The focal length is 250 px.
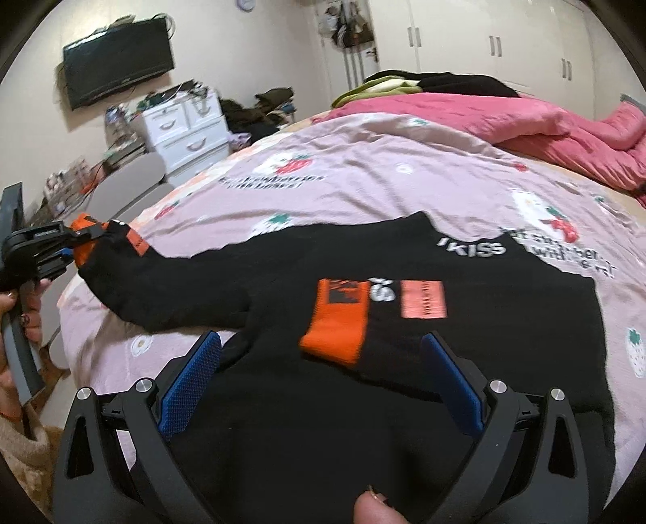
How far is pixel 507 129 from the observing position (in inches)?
20.00

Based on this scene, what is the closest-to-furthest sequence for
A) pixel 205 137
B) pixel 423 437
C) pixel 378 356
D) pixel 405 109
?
pixel 423 437 → pixel 378 356 → pixel 405 109 → pixel 205 137

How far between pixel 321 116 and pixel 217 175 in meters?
0.737

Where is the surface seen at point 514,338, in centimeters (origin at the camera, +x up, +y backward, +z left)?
(-6.8, -16.9, -17.9)

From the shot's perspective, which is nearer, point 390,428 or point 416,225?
point 390,428

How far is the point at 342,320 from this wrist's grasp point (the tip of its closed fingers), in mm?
94

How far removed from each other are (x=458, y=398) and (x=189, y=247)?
39.4 cm

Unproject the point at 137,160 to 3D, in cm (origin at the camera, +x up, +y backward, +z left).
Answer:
(54.2, -93.4, 95.3)

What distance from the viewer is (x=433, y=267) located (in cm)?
25.3

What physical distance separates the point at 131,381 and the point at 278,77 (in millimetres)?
2826

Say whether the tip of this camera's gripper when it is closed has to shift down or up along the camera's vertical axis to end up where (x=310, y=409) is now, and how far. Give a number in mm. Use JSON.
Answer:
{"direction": "down", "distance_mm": 70}

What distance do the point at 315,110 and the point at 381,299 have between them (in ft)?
10.847

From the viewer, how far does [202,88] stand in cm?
109.4

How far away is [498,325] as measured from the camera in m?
0.183

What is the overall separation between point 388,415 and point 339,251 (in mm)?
184

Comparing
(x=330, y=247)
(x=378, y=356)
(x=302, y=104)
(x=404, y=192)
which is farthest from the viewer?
(x=302, y=104)

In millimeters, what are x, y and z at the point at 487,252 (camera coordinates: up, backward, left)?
(15, -253, -204)

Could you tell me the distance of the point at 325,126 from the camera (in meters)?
0.630

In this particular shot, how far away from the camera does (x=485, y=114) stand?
51.8 centimetres

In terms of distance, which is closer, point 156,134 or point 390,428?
point 390,428

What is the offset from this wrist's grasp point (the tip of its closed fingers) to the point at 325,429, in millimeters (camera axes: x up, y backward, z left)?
(-78, -15, -2)

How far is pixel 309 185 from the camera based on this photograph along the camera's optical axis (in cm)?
44.5

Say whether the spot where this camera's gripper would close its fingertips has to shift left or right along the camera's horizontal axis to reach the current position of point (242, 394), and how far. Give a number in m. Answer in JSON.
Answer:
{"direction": "left", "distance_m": 0.062}

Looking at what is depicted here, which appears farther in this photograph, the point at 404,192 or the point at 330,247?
the point at 404,192

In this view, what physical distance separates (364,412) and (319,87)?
357.4 cm

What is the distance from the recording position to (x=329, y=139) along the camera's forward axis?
1.965 feet

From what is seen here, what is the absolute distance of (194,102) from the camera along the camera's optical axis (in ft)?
3.673
